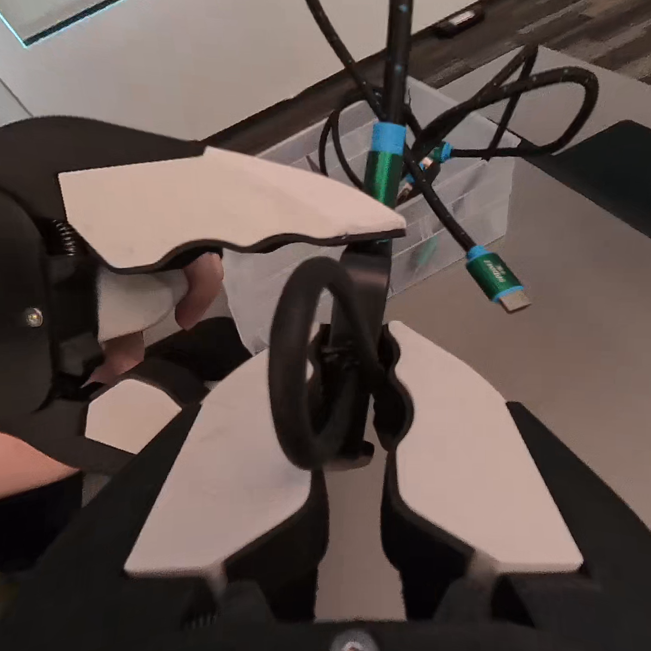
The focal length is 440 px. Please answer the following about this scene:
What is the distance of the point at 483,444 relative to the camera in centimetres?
8.0

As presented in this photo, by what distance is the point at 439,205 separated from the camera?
237mm

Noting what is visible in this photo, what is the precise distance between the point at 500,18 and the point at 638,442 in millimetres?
3080

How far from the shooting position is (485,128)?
16.33 inches

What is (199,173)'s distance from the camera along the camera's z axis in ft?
0.390

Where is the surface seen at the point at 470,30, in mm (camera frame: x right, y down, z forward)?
(861, -1700, 2615)

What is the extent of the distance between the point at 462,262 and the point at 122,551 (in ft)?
1.400

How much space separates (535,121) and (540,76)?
38.0 centimetres

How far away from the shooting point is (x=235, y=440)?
8.6cm

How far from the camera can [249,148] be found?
8.424 feet

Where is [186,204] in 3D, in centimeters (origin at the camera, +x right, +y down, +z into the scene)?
(-3.6, -3.1, 12.1)

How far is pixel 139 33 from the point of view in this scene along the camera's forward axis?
2382 mm

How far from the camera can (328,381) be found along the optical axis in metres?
0.115

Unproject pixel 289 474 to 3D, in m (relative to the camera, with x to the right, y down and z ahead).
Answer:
(-0.006, 0.027, 0.077)

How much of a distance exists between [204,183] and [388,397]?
0.238ft

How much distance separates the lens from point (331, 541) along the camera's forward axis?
0.313m
